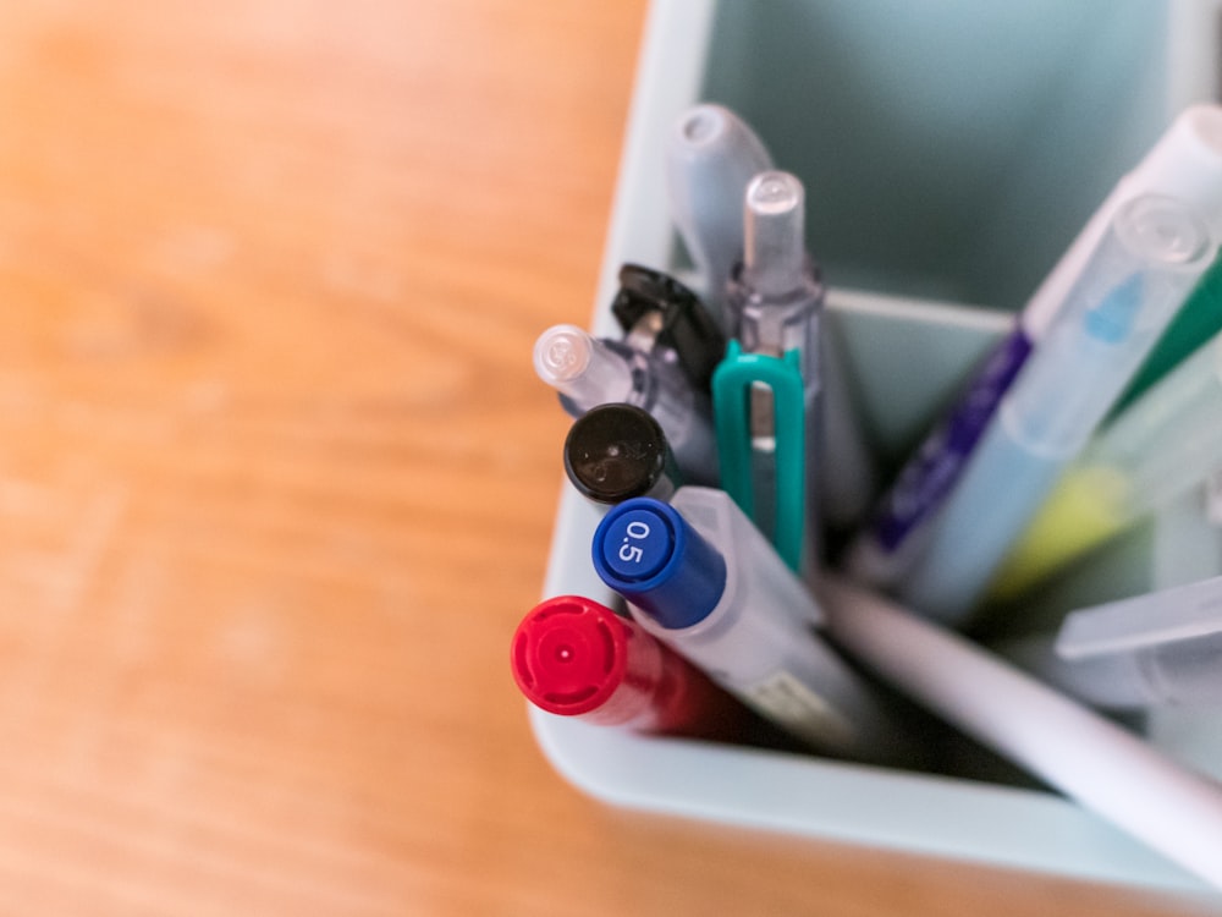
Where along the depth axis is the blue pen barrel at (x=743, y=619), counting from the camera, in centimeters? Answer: ~14.7 centimeters.
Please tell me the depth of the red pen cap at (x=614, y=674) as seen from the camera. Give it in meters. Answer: ~0.133 meters.
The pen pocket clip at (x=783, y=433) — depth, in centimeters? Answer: ~15.1 centimeters.
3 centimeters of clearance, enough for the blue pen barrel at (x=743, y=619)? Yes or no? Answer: Yes.
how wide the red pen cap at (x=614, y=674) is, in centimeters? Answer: ~0.9 centimeters.
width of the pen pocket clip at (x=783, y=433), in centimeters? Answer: ~0.9 centimeters.
